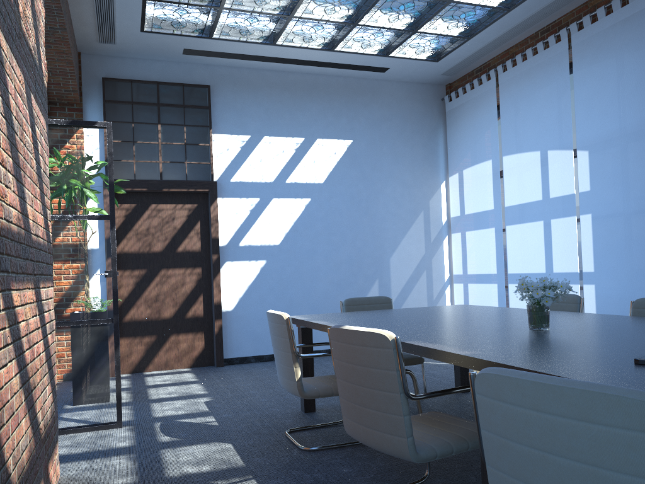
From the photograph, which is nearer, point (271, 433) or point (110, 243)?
point (271, 433)

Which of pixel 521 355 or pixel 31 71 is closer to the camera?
pixel 521 355

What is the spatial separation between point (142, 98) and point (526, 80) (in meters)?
4.80

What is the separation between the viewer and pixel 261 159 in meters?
7.64

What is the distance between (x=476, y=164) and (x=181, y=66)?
166 inches

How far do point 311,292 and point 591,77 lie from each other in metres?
4.28

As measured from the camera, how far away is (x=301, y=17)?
20.3 feet

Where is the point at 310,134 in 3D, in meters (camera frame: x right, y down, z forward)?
(-0.16, -1.83, 7.89)

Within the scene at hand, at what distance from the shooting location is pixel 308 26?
21.1 ft

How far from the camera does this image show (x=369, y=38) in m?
6.82

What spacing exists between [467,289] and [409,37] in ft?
11.7

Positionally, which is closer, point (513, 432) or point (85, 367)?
point (513, 432)

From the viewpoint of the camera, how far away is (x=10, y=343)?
82.2 inches

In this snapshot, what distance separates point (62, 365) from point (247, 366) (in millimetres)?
3118

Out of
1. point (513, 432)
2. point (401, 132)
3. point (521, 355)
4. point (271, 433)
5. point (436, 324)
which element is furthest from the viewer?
point (401, 132)

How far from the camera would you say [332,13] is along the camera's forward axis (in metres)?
6.13

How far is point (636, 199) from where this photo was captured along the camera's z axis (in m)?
5.43

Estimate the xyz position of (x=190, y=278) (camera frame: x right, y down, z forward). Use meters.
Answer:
(-1.73, 0.18, 7.33)

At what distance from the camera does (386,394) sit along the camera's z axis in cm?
239

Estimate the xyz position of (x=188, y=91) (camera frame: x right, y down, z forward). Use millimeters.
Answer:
(-1748, -2261, 7288)

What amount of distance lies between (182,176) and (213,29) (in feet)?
6.06

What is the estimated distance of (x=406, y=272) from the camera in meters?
8.34

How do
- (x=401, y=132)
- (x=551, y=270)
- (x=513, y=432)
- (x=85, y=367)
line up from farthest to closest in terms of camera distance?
(x=401, y=132)
(x=551, y=270)
(x=85, y=367)
(x=513, y=432)
